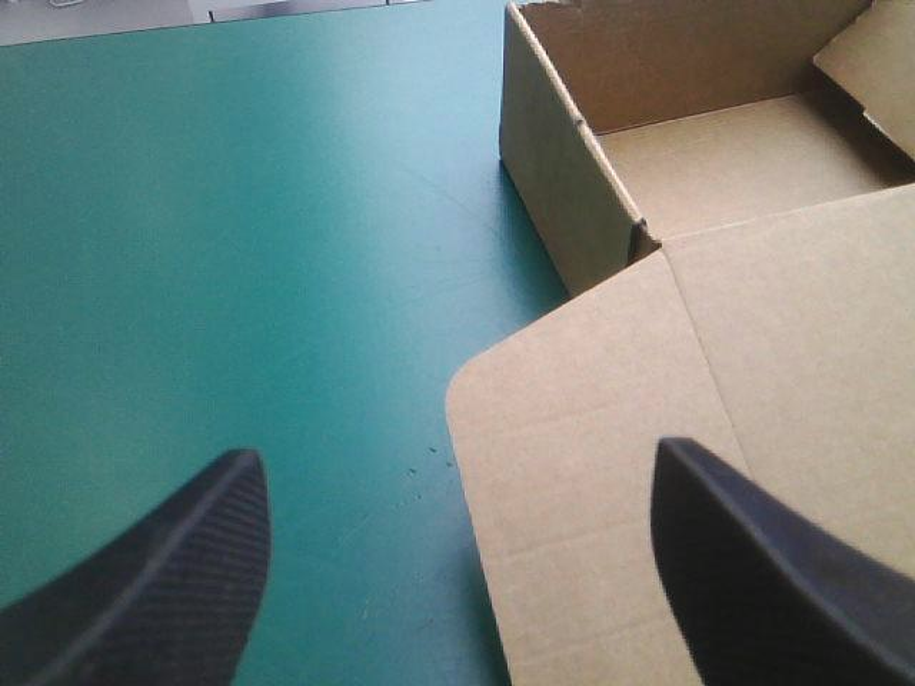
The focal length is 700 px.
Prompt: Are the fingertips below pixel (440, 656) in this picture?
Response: Nope.

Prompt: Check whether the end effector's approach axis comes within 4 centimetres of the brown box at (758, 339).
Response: Nope.

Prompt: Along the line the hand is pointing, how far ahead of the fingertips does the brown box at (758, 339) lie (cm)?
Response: 9 centimetres.

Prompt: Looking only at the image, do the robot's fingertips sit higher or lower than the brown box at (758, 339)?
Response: Lower.

